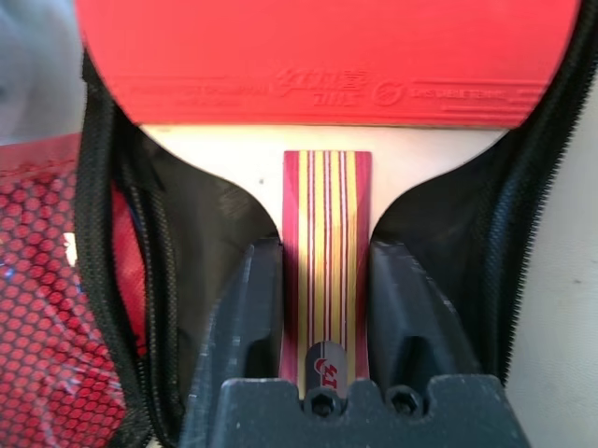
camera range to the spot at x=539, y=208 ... 11.7 centimeters.
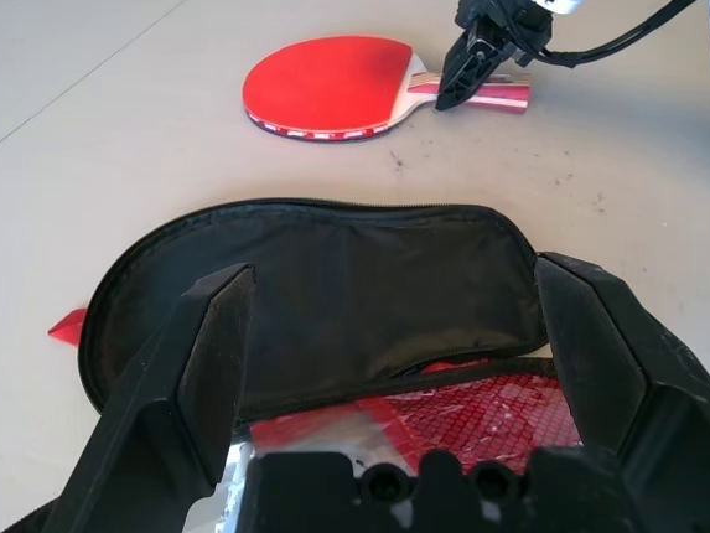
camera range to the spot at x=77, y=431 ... 25.7 centimeters.
